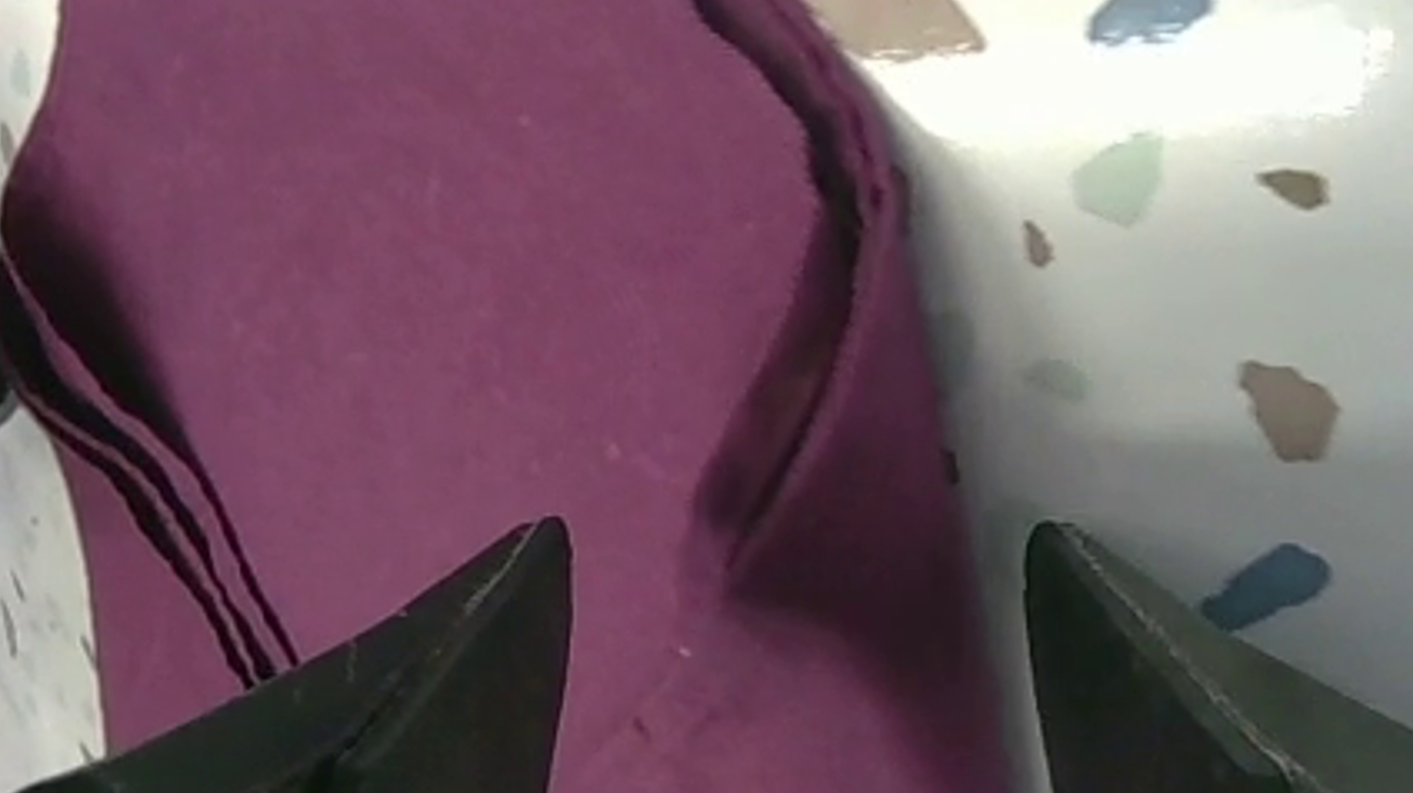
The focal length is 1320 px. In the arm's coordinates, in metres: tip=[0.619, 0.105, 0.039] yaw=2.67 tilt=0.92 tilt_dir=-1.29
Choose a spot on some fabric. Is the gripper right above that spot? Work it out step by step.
Fabric: at (454, 208)
Going straight down, the gripper lands at: (843, 536)
Error right in the image ≈ -0.090 m
Error up in the image ≈ 0.031 m
Image right, in the arm's axes = (cos(yaw), sin(yaw)) = (cos(2.67), sin(2.67)) = (-0.891, 0.454)
Image up, in the arm's axes = (-sin(yaw), cos(yaw)) = (-0.454, -0.891)
Move = error right * image right + error up * image up = -0.090 * (-0.891, 0.454) + 0.031 * (-0.454, -0.891) = (0.066, -0.068) m
Goal = tip + move = (0.619, 0.105) + (0.066, -0.068) = (0.685, 0.037) m
Length of the move = sqrt(0.066^2 + (-0.068)^2) = 0.095 m
Lined up (within 0.02 m)? 0.095 >= 0.02, so no
